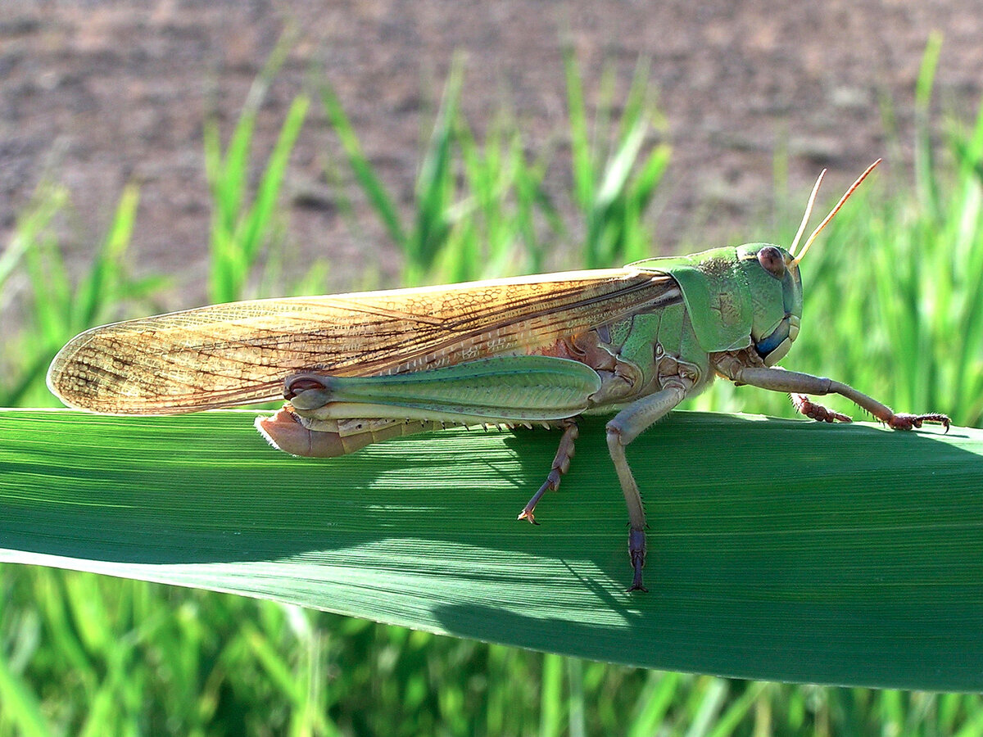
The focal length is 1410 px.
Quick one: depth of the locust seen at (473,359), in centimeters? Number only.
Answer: 11.0
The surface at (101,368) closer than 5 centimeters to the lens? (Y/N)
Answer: N.
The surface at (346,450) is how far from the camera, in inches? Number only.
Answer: 3.9
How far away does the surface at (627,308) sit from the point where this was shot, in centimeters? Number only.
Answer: 11.3
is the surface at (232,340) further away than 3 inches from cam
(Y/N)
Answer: Y.
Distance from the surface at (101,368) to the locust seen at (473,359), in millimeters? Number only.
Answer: 28
